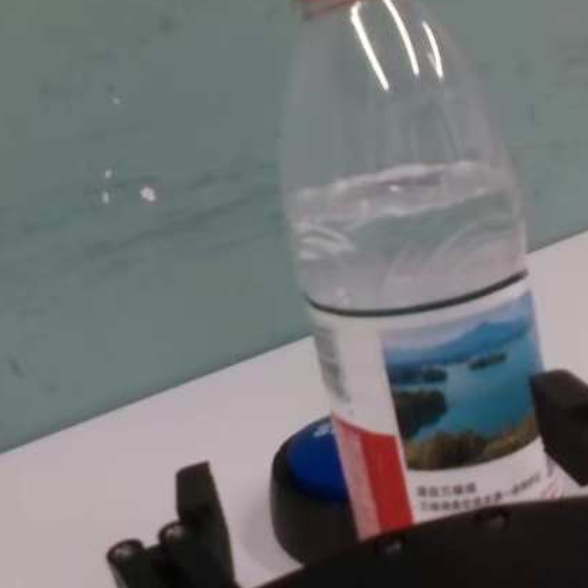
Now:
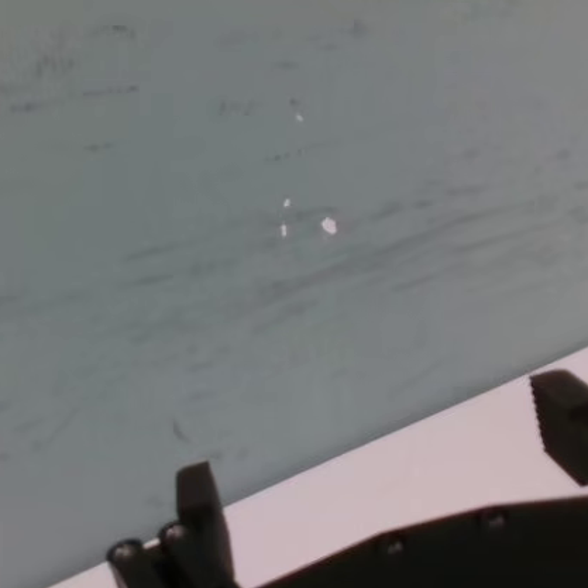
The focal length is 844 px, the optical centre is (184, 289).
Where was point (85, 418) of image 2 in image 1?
out of view
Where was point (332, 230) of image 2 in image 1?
[151, 198]
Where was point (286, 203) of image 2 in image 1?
[108, 174]
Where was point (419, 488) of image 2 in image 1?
[214, 414]
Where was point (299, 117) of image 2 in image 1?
[115, 101]
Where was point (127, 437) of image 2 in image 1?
out of view
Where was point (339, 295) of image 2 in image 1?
[159, 254]
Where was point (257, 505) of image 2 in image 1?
[84, 431]
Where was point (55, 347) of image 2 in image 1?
out of view
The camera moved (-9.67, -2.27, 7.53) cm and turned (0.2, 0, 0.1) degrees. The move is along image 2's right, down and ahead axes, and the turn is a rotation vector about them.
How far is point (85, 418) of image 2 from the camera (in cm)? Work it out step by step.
Match in image 1: out of view, so can't triangulate
Depth ~ 40.2 cm
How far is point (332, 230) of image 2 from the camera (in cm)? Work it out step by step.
Match in image 1: (151, 198)
Lens distortion: small
With the camera's turn undone = (151, 198) rotated by (-0.2, 0, -0.1) degrees = (151, 201)
Disparity in x = 151 - 332 = -181 px
Pixels from centre = 151 - 184 = -33 px
Depth = (focal length * move right - pixels from centre * move ahead) / disparity = (844 * (-9.67) - (-33) * 7.53) / (-181) = (-8161.48 - (-248.49)) / (-181) = -7912.99 / (-181) = 43.7 cm
